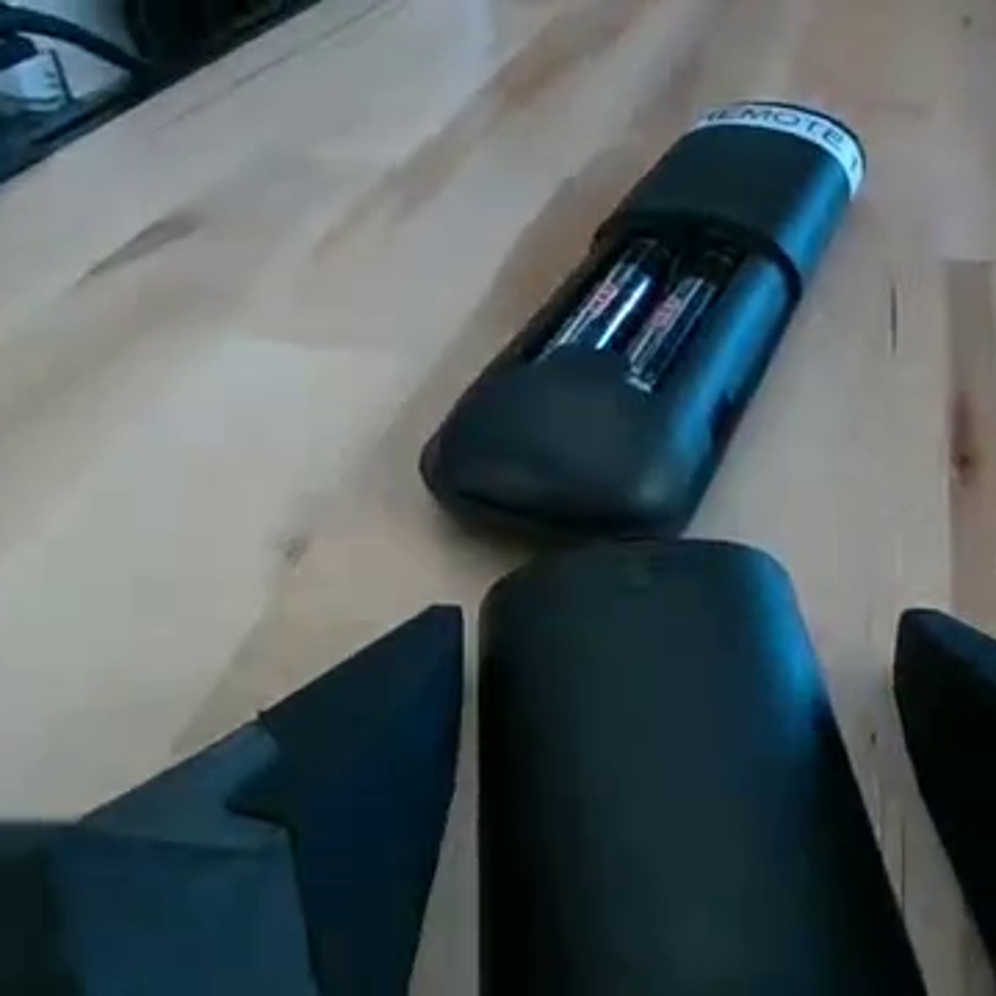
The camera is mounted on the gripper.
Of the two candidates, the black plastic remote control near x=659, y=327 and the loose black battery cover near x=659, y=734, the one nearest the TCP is the loose black battery cover.
